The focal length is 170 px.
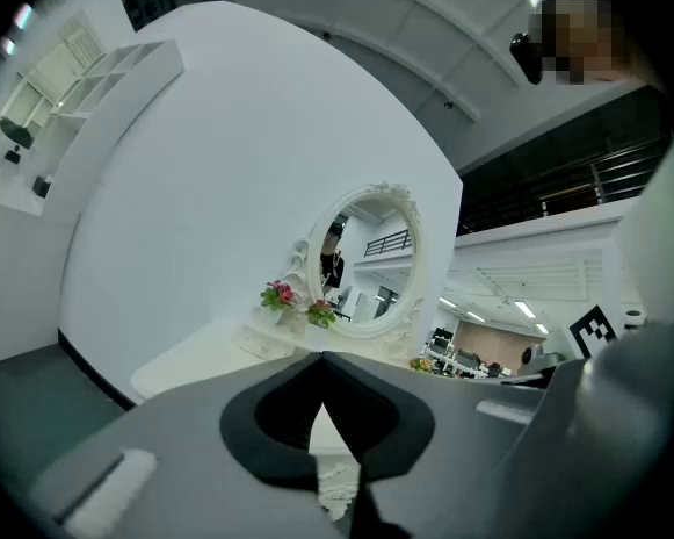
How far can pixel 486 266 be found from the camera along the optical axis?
9.166ft

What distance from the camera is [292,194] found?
647mm

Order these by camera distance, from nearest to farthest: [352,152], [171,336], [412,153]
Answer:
[171,336]
[352,152]
[412,153]

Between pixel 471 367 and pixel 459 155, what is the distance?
4.713 m

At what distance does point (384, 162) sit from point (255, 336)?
932 mm

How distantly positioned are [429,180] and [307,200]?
28.51 inches

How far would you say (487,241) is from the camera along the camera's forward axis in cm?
242.0

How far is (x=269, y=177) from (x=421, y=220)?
0.704 meters

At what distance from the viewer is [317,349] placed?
20.07 inches

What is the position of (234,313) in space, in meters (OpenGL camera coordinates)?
(-0.372, -0.162, -0.572)

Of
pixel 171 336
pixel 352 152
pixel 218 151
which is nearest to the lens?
pixel 171 336

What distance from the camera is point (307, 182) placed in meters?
0.667

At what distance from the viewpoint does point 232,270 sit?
576mm

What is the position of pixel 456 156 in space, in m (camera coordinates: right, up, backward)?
(2.180, 2.013, -2.501)

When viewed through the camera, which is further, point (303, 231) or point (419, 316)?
point (419, 316)

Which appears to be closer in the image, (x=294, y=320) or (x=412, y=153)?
(x=294, y=320)

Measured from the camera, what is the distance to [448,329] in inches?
166.86

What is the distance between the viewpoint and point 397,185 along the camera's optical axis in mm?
721

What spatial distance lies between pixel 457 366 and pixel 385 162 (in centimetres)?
497.3

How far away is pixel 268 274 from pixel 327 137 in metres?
0.674

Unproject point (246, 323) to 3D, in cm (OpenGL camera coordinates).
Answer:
(-25.9, -15.7, -45.5)

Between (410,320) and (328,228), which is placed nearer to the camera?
(328,228)

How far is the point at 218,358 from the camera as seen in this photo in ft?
1.185
